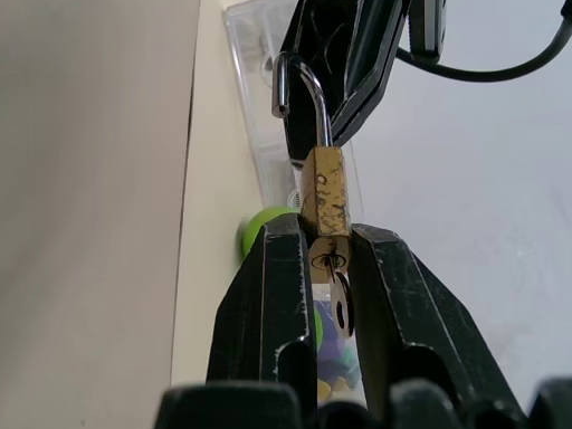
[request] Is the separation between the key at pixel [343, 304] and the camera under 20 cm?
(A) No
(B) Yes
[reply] B
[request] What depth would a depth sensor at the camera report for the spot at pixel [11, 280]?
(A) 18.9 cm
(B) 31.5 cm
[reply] A
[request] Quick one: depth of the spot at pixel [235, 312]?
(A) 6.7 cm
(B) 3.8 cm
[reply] A
